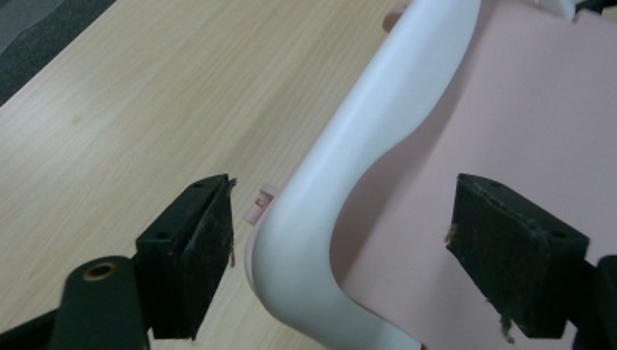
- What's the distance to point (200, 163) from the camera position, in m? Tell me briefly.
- The distance from the camera to point (200, 163) is 0.322 meters.
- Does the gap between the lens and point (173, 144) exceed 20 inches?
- no
